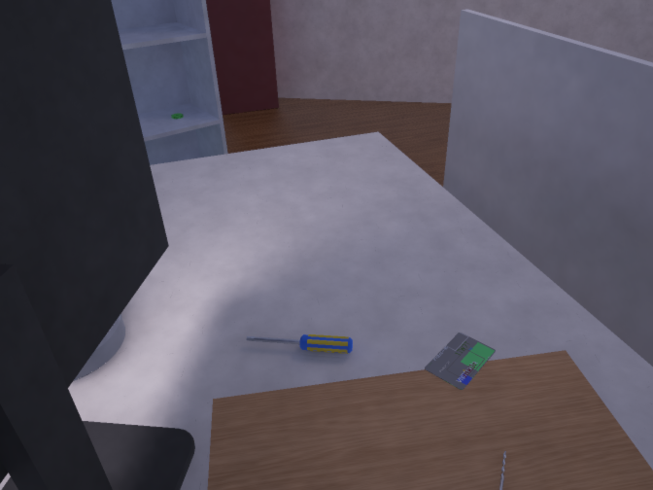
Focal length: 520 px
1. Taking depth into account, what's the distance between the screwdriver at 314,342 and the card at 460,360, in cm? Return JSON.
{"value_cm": 18.4}
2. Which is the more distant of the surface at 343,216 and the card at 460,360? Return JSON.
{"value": "surface at 343,216"}
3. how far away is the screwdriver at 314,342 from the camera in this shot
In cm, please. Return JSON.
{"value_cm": 65.7}
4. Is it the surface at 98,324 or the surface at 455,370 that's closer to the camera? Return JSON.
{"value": "surface at 98,324"}
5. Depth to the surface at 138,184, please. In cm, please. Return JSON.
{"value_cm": 57.3}
